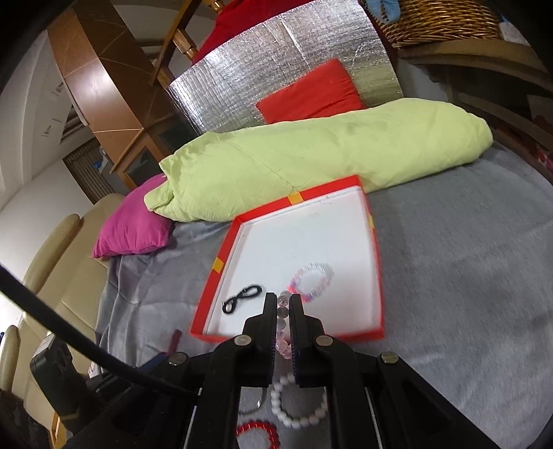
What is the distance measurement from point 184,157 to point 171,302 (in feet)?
1.308

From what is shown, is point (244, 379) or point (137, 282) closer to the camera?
point (244, 379)

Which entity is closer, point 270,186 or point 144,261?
point 270,186

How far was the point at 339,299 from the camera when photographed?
0.230 m

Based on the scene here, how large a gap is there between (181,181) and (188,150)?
134 mm

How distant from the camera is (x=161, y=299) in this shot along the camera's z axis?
0.448 m

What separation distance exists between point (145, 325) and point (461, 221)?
2.092 ft

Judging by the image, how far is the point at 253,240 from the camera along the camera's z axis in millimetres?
406

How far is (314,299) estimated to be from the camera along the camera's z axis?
0.247 metres

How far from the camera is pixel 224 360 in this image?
64 millimetres

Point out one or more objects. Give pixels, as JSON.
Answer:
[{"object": "clear pink bead bracelet", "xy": [283, 341]}, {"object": "red bead bracelet", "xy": [256, 436]}]

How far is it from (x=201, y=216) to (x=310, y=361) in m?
0.476

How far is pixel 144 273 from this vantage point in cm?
63.5

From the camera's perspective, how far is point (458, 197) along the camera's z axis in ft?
0.773

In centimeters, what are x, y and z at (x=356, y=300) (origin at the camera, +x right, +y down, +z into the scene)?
(8.4, 6.3, 21.8)

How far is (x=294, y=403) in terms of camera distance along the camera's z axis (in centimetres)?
17.0

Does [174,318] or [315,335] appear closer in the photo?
[315,335]

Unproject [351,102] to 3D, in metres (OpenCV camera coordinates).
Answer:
(0.266, -0.526, 0.630)
